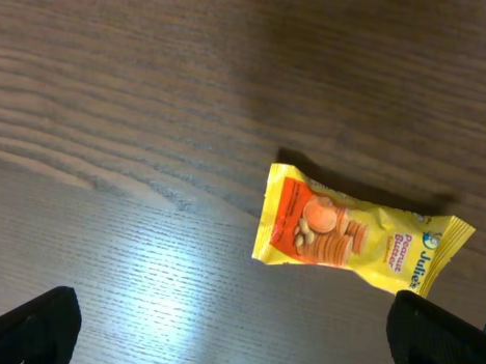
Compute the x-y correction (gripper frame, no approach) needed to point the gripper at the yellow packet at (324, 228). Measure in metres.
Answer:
0.056 metres to the right, 0.037 metres down
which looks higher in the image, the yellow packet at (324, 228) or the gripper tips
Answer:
the yellow packet at (324, 228)
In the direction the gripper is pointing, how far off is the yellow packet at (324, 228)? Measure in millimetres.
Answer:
97 millimetres
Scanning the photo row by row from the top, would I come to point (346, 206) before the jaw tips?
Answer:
yes
